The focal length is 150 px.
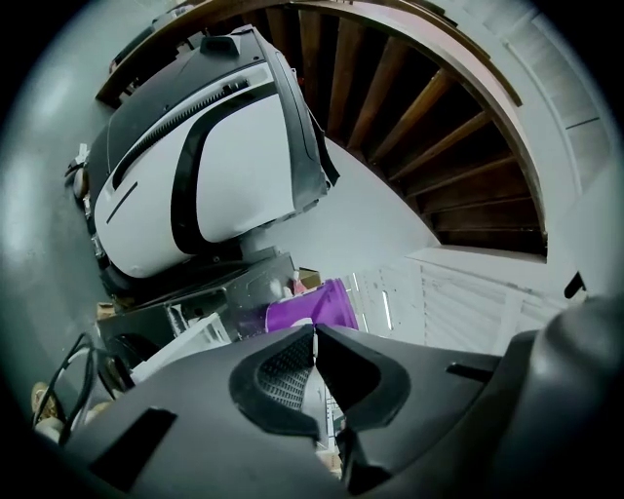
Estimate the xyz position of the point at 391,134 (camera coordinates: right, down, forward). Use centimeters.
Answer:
(69.2, -101.2, 97.2)

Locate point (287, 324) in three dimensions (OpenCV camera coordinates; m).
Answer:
(-0.044, 0.136, 0.255)

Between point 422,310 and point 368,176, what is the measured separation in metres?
2.60

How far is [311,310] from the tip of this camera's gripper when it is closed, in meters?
0.15

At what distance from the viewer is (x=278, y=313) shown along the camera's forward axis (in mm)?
272

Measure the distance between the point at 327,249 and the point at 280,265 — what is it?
1.14 metres

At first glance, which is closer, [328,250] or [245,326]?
[245,326]

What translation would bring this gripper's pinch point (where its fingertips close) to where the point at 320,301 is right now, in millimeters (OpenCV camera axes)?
(9, 39, 150)

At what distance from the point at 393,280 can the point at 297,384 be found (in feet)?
12.72

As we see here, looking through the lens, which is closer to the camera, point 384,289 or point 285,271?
point 285,271

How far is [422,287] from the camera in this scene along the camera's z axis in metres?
2.25

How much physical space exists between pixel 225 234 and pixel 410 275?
312.6 cm

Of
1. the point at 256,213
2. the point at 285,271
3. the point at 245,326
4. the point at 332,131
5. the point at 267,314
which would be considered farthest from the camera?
the point at 332,131

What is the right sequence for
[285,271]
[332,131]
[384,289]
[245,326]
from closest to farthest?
[245,326] → [285,271] → [332,131] → [384,289]

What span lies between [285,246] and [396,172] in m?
1.43

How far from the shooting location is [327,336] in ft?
0.29

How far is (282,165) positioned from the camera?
0.987 ft

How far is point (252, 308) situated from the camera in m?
0.24

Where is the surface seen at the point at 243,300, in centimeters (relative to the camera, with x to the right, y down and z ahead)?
(-10.8, 7.9, 21.7)

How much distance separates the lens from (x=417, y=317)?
8.101 feet

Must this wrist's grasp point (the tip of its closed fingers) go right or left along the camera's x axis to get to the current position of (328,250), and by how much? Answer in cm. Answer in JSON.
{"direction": "right", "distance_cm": 17.7}

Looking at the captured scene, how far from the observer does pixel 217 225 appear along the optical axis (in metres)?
0.37

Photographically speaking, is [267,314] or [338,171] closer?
[267,314]

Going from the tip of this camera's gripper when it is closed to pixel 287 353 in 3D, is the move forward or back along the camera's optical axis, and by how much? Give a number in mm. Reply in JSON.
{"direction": "back", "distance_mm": 36}

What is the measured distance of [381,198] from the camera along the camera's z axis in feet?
4.75

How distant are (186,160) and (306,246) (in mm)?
1363

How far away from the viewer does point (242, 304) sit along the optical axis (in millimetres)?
212
